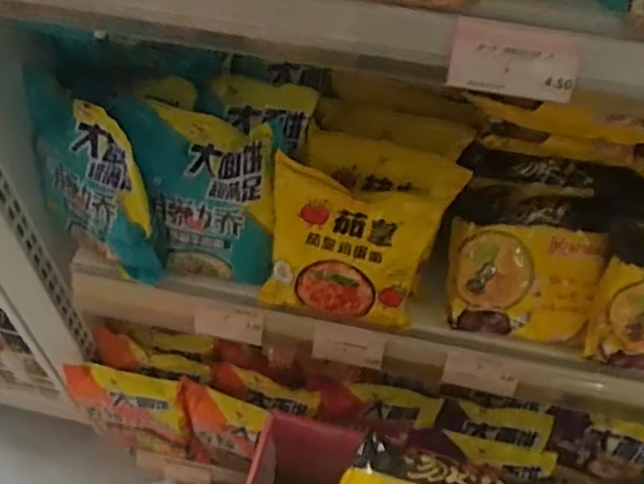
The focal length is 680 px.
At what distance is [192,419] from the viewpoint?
85.9 centimetres

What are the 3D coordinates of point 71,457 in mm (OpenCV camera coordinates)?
(-418, 360, 1146)

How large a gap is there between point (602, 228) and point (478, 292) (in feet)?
0.40

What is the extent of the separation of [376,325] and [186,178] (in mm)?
219

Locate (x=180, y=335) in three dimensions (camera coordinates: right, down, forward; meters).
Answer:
(-0.177, 0.117, 0.855)

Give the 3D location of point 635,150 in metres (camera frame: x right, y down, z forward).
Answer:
(0.281, -0.081, 0.594)

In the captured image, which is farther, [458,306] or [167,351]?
[167,351]

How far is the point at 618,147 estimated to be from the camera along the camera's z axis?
599mm

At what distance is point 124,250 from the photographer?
2.134 ft

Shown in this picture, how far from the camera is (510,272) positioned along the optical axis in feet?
2.00

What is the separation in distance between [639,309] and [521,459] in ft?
0.93

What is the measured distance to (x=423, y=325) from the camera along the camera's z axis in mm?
639

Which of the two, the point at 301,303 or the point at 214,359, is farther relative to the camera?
the point at 214,359

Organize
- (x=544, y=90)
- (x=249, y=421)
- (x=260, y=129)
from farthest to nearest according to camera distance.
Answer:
1. (x=249, y=421)
2. (x=260, y=129)
3. (x=544, y=90)

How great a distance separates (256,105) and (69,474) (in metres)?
0.83

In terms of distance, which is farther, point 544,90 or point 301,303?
point 301,303

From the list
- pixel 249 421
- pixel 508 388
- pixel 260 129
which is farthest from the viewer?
pixel 249 421

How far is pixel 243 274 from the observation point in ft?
2.15

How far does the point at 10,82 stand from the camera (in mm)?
602

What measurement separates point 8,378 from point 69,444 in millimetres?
198

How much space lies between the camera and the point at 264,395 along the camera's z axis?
0.84 meters

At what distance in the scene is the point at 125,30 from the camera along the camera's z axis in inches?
22.00

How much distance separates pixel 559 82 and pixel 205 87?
0.35 m
